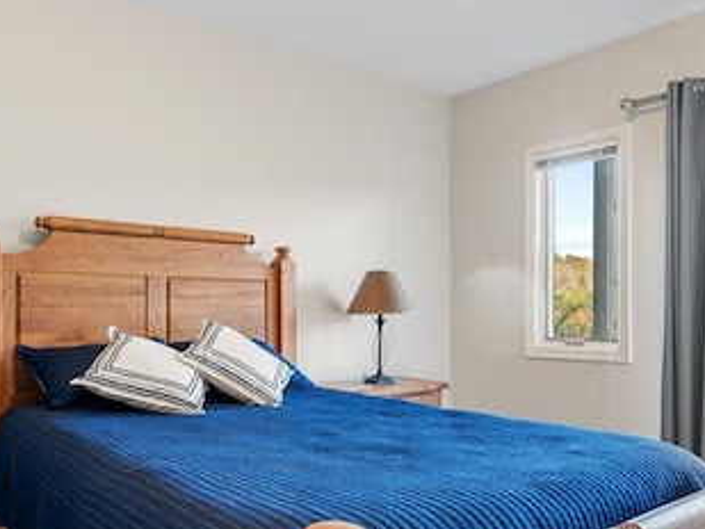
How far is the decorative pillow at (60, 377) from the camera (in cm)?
254.9
